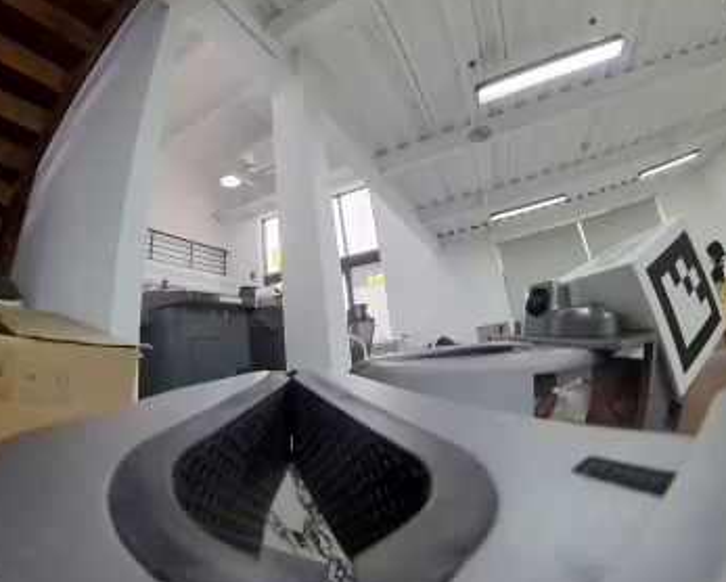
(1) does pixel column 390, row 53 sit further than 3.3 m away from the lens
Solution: No
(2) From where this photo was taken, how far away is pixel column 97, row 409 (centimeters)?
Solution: It's about 50 cm away.
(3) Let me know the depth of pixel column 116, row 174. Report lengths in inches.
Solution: The camera is 33 in from pixel column 116, row 174.
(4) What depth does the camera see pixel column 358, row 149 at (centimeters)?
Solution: 266 cm, roughly.
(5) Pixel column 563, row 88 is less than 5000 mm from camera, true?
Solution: Yes
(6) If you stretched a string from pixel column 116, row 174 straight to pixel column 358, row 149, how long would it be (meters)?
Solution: Best guess: 2.20 m.
